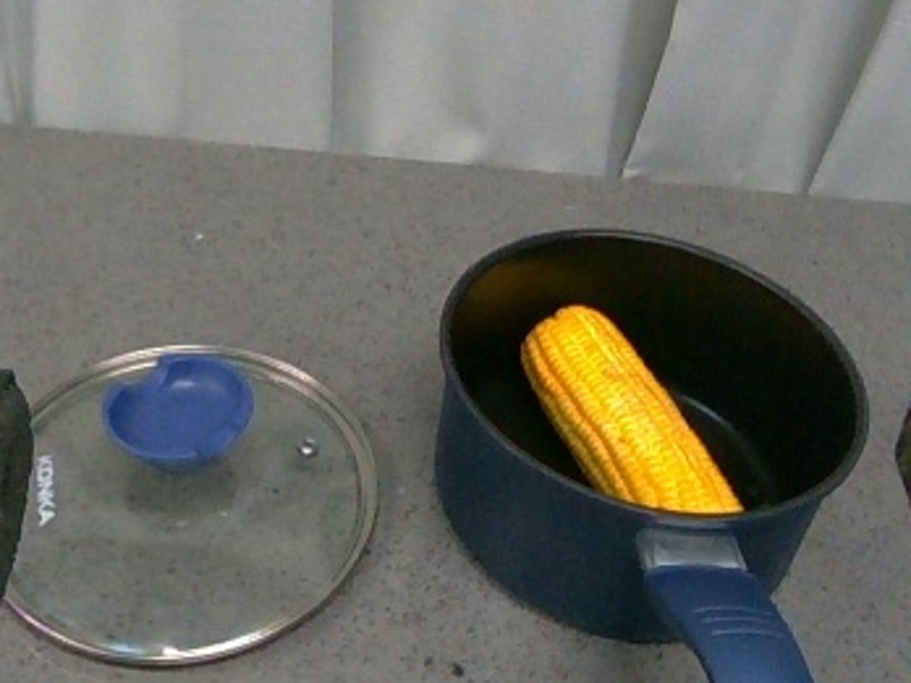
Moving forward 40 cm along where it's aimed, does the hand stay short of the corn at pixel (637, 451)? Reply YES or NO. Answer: NO
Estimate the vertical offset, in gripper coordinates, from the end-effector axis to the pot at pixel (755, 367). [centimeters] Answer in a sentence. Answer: For the arm to point straight at the pot at pixel (755, 367), its up/down shift in gripper coordinates is 22.9 cm down.
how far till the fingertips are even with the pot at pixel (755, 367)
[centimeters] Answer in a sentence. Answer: The forward offset of the pot at pixel (755, 367) from the gripper's fingertips along the gripper's axis is 29.9 cm.
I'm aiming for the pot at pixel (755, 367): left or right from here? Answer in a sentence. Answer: To center on the pot at pixel (755, 367), the arm must translate right.
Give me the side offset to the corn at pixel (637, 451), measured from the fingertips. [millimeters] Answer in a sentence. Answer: The horizontal offset in the image from the tool tip to the corn at pixel (637, 451) is 99 mm right.
